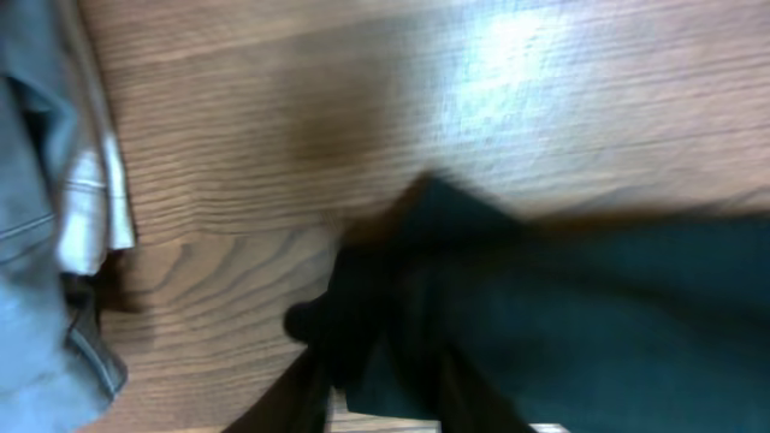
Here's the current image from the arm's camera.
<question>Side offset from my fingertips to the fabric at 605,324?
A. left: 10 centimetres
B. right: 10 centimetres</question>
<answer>B.</answer>
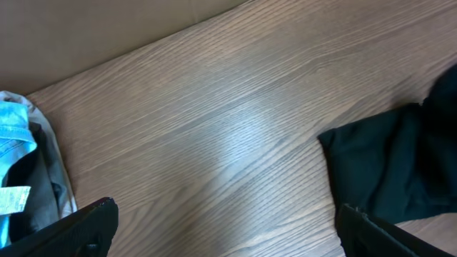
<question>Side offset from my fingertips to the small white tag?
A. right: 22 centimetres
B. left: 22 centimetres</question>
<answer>B.</answer>
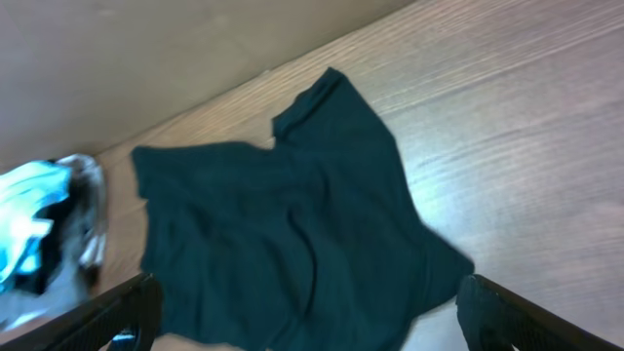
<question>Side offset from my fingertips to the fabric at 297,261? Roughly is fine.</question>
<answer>left: 2 centimetres</answer>
